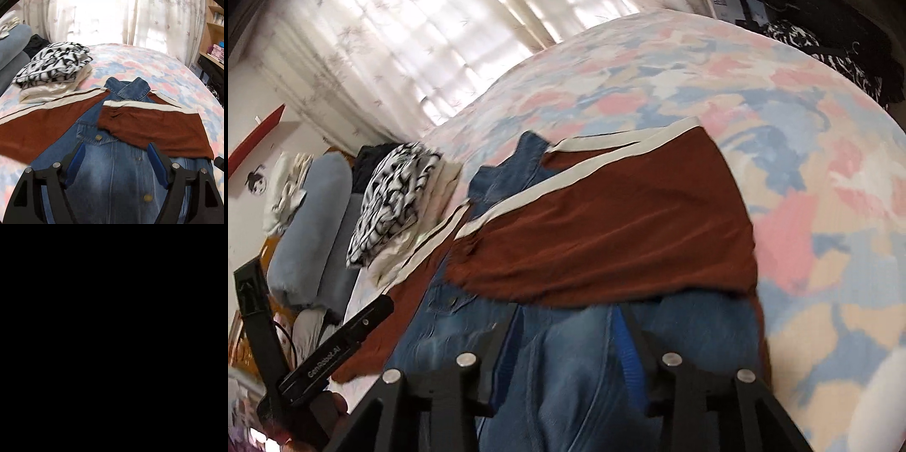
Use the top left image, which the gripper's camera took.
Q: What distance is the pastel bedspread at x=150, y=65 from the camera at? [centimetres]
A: 65.1 centimetres.
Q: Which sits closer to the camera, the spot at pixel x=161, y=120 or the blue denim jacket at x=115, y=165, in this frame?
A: The closer one is the blue denim jacket at x=115, y=165.
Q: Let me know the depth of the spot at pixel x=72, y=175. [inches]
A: 2.7 inches.
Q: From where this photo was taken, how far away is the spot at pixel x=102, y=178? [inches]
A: The depth is 7.5 inches.
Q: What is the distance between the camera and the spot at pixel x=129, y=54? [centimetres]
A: It's roughly 77.8 centimetres from the lens.
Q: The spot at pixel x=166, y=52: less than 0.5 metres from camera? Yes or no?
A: no
